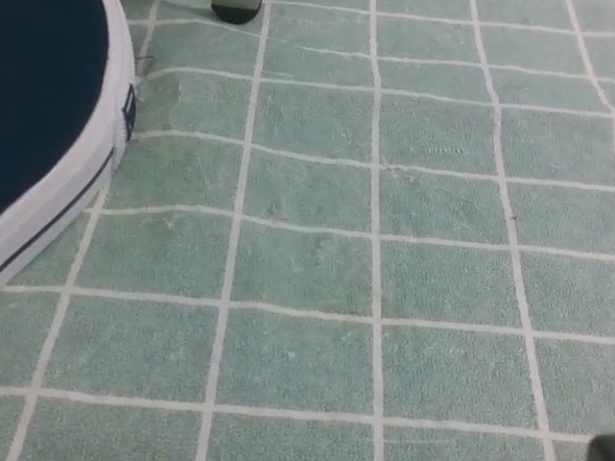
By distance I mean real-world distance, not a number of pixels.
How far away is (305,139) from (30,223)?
116mm

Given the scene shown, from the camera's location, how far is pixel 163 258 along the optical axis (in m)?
0.30

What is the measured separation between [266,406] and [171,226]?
0.08 meters

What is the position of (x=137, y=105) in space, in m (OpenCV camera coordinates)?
(-0.065, -0.048, 0.369)

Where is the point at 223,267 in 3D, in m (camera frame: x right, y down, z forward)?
(-0.027, 0.012, 0.306)

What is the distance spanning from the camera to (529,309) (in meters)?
0.31

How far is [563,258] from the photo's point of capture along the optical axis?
1.073ft

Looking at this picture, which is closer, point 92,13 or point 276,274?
point 276,274

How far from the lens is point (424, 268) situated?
31.6 centimetres

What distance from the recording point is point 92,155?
31.8 cm

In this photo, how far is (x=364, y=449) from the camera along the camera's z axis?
0.26m

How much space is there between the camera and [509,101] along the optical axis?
399 mm

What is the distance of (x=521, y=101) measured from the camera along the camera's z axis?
1.314 feet

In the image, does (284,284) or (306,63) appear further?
(306,63)

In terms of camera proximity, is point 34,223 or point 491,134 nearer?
point 34,223

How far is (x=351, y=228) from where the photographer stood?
0.33 m

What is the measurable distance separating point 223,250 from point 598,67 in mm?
214

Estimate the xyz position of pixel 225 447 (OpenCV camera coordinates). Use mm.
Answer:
(-22, 59, 252)

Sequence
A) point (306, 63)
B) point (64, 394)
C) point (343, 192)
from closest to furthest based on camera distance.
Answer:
point (64, 394)
point (343, 192)
point (306, 63)

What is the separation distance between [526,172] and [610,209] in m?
0.03

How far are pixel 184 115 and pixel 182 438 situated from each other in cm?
15.2

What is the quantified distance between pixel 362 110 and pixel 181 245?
0.11 meters

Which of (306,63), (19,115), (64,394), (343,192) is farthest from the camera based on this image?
(306,63)
